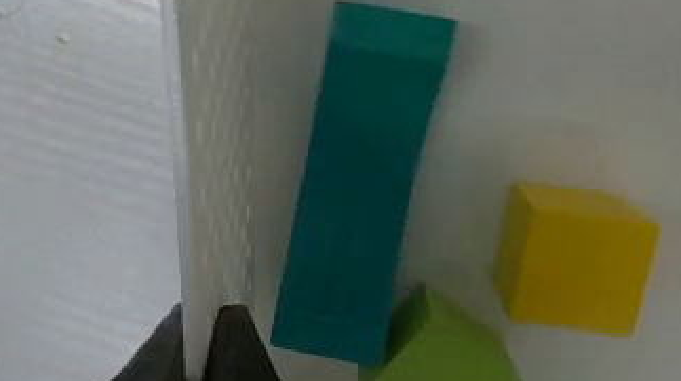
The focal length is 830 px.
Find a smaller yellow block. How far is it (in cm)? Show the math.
Pixel: (576, 249)
Edge pixels: (500, 248), (650, 270)
Size in pixels = √((650 − 500)² + (270 − 248)²) = 152 px
True size ≈ 3.2 cm
Depth = focal length × true size / size in pixels = 830 × 3.2 / 152 = 17.5 cm
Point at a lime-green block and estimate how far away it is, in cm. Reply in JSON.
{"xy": [445, 379], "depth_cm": 19.2}
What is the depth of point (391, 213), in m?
0.19
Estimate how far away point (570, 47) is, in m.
0.18
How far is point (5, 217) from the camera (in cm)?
21.9
